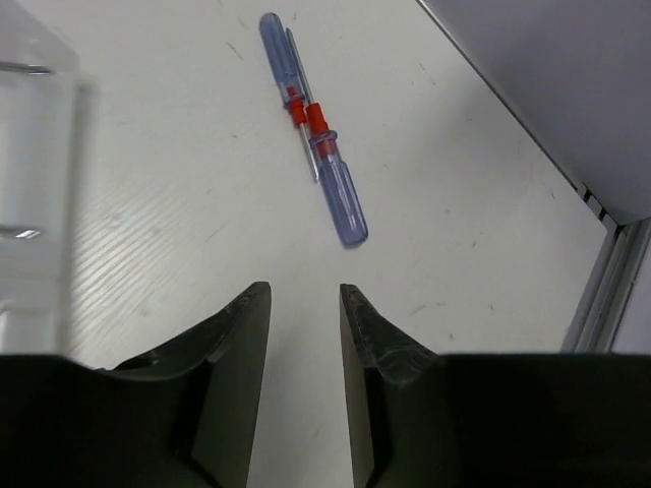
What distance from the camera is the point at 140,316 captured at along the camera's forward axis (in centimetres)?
22.1

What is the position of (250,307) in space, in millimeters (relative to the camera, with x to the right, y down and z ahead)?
(-20, 18, 122)

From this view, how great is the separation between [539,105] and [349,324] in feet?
1.412

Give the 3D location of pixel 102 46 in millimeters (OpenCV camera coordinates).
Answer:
(-132, -123, 241)

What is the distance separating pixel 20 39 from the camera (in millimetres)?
179

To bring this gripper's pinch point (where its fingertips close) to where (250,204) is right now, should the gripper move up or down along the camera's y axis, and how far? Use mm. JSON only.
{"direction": "up", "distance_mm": 45}

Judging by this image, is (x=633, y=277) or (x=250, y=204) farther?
(x=633, y=277)

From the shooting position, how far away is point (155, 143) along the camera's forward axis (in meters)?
0.243

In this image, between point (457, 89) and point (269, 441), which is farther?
point (457, 89)

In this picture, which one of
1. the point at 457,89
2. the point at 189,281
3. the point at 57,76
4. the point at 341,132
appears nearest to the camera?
the point at 57,76

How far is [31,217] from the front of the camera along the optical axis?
0.573ft

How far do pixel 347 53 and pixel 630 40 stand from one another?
0.258 metres

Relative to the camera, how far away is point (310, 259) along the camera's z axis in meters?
0.271

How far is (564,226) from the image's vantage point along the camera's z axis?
39.2cm

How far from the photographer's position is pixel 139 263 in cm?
22.6

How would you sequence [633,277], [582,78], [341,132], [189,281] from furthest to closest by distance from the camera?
1. [633,277]
2. [582,78]
3. [341,132]
4. [189,281]

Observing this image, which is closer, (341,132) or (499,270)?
(341,132)

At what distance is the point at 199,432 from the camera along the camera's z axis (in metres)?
0.074

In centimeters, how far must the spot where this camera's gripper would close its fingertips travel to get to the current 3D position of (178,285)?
11.3

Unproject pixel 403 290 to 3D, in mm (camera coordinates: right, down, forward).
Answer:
(63, 31, 297)

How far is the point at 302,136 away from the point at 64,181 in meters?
0.152

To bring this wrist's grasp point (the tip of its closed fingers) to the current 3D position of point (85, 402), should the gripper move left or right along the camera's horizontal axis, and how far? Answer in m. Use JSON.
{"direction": "left", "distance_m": 0.021}

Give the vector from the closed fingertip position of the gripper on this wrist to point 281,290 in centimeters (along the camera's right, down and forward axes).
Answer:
(-1.8, 1.0, 10.8)

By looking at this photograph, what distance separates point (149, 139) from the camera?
24.2cm

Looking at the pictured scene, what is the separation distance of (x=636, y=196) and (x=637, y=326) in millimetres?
145

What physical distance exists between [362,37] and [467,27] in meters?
0.146

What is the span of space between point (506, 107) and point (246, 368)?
41.4 cm
